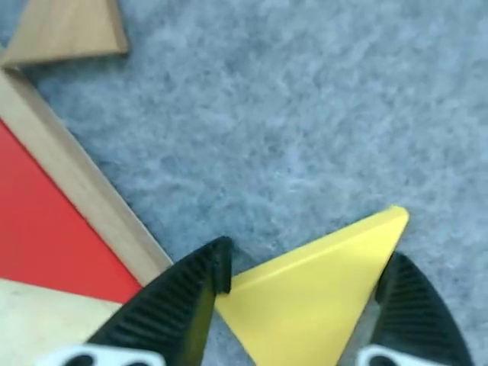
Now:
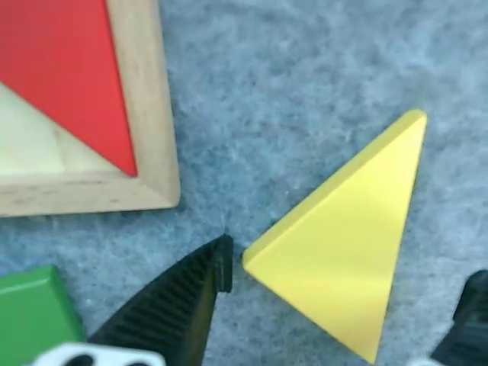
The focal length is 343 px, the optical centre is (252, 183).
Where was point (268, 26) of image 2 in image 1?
[176, 192]
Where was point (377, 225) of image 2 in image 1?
[327, 315]
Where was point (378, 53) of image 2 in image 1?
[266, 182]
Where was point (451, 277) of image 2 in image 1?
hidden
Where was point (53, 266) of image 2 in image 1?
out of view
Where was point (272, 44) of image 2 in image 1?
[185, 202]
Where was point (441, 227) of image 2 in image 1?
hidden
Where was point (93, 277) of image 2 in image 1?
out of view
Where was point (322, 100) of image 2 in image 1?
[241, 226]
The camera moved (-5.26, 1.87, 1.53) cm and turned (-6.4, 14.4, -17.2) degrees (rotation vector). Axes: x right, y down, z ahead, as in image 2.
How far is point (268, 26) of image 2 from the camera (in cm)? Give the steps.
Match in image 1: (176, 192)
Lens distortion: small
Corrected for the turn = (176, 192) rotated by (6.4, -14.4, 17.2) degrees = (85, 114)
Disparity in x = 85 - 268 = -183 px
Pixels from centre = 85 - 252 = -167 px
Depth = (focal length · move right - pixels from centre · move ahead) / disparity = (343 · (-5.26) - (-167) · 1.53) / (-183) = (-1804.18 - (-255.51)) / (-183) = -1548.67 / (-183) = 8.5 cm
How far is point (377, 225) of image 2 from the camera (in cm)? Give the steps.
Match in image 1: (327, 315)
Lens distortion: small
Corrected for the turn = (327, 315) rotated by (6.4, -14.4, 17.2) degrees = (205, 275)
Disparity in x = 205 - 377 = -172 px
Pixels from centre = 205 - 252 = -47 px
Depth = (focal length · move right - pixels from centre · move ahead) / disparity = (343 · (-5.26) - (-47) · 1.53) / (-172) = (-1804.18 - (-71.91)) / (-172) = -1732.27 / (-172) = 10.1 cm
